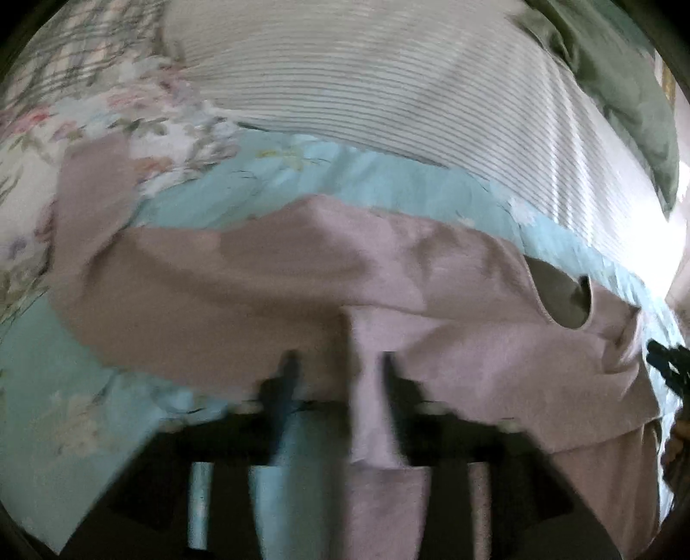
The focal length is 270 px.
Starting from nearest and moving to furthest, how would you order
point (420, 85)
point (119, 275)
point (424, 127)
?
point (119, 275) < point (420, 85) < point (424, 127)

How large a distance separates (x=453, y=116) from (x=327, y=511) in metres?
0.470

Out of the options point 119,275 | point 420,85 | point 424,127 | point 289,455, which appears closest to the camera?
point 289,455

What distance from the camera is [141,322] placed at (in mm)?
184

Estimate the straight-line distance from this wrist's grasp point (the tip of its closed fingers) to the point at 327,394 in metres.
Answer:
0.047

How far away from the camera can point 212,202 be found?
0.959 feet

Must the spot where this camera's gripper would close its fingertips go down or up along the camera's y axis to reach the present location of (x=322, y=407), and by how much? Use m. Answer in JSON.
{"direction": "down", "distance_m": 0.046}

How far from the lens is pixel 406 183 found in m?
0.364

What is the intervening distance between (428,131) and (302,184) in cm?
20.8

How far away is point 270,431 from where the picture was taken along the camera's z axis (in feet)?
0.219

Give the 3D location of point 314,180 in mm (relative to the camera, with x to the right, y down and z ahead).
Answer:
(-34, -145, 335)

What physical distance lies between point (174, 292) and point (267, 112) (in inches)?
12.69

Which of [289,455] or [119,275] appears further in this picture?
[119,275]

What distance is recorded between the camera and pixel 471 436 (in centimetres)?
6.0

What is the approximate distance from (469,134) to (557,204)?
8.90 inches

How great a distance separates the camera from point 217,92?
32.9 centimetres

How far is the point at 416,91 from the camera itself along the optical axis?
0.295 metres

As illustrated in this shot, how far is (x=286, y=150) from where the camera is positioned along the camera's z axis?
14.54 inches

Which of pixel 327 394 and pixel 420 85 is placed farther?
pixel 420 85

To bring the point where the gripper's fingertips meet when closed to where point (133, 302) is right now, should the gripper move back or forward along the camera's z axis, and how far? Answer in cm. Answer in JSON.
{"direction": "forward", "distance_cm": 6.5}

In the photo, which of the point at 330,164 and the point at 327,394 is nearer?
the point at 327,394

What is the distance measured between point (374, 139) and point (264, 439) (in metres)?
0.411

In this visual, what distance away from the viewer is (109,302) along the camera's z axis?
0.617ft

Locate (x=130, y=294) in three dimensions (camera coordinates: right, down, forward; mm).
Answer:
(-200, 5, 200)

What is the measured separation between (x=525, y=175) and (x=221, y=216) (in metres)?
0.469

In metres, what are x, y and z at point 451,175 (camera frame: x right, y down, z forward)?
(0.182, -0.185, 0.381)

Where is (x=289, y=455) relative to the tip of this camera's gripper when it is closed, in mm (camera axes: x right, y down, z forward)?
(-33, 74, 19)
